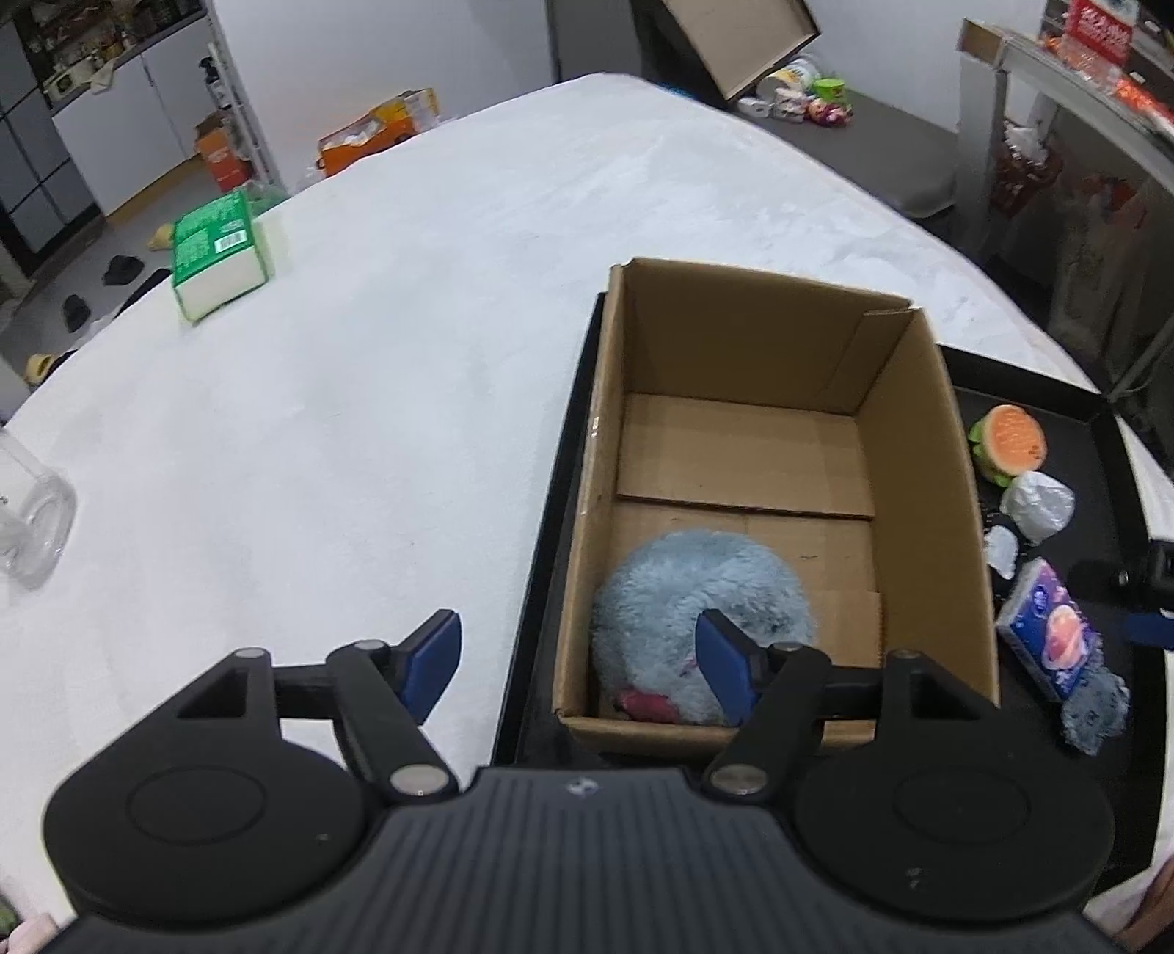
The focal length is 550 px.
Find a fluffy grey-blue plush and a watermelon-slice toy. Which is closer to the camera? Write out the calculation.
Fluffy grey-blue plush: pixel (683, 588), depth ≈ 17.7 cm
Watermelon-slice toy: pixel (1010, 441), depth ≈ 25.9 cm
Depths: 17.7 < 25.9
Answer: fluffy grey-blue plush
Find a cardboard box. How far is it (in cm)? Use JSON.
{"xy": [932, 470], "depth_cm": 20.2}
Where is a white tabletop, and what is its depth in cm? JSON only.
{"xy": [367, 368], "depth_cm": 35.8}
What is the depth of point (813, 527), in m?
0.267
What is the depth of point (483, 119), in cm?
55.2
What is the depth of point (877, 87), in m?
0.660
